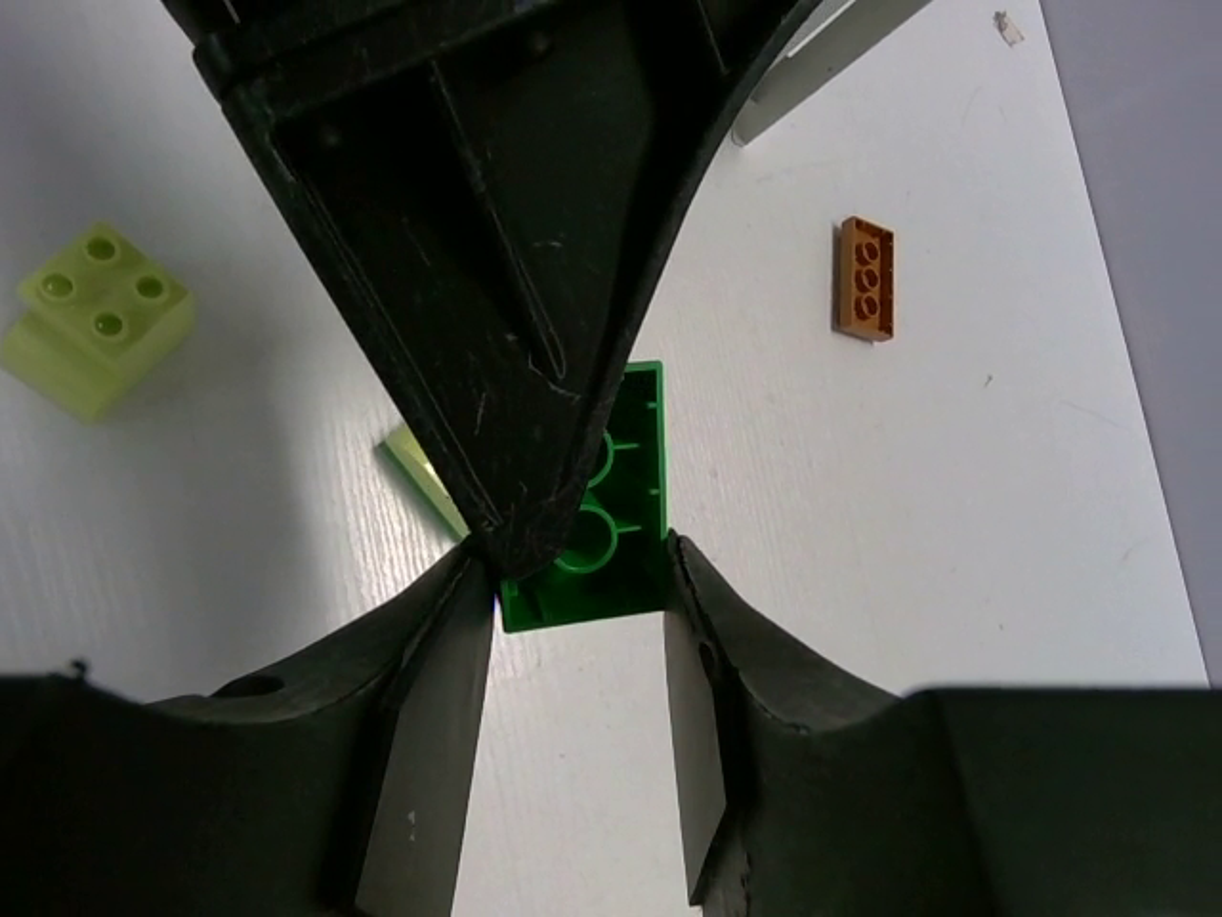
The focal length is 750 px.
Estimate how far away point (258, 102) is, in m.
0.082
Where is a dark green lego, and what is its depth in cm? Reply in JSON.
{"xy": [608, 574], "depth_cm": 14.2}
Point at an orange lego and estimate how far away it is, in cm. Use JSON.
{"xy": [867, 247], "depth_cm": 41.7}
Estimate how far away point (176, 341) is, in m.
0.253
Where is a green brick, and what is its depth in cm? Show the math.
Pixel: (107, 314)
Opposite edges: (38, 272), (142, 376)
Size in pixels = sqrt((142 - 38)**2 + (376 - 272)**2) = 147 px
Physical size ~ 4.2 cm
Depth = focal length * physical size / size in pixels = 750 * 4.2 / 147 = 21.4 cm
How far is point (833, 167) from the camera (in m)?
0.425
